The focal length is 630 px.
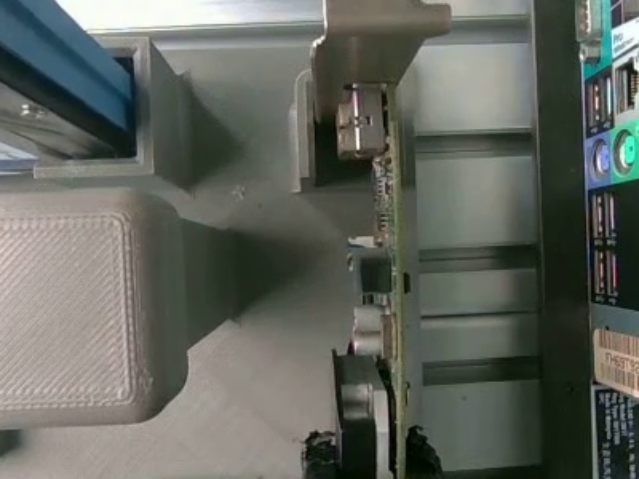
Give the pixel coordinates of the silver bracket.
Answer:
[365,10]

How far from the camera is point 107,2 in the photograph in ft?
0.728

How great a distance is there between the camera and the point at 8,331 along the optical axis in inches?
2.94

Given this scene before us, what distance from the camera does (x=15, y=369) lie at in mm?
74

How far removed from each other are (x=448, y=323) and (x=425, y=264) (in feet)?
0.073

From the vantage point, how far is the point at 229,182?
216 millimetres

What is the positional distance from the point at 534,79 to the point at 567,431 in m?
0.118

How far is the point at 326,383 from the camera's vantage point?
21.5 centimetres

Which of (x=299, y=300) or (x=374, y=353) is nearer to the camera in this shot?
(x=374, y=353)

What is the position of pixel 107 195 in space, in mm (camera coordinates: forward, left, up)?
(77, 25, 5)

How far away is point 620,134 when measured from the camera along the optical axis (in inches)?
7.10

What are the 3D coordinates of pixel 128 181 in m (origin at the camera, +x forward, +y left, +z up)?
(0.195, 0.058, 0.018)

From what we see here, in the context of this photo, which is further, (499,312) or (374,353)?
(499,312)

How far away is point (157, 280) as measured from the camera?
3.06 inches

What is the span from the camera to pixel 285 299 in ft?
0.706

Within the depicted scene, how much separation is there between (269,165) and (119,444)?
0.355 feet

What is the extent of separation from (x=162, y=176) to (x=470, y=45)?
116 millimetres

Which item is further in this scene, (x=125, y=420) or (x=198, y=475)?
(x=198, y=475)
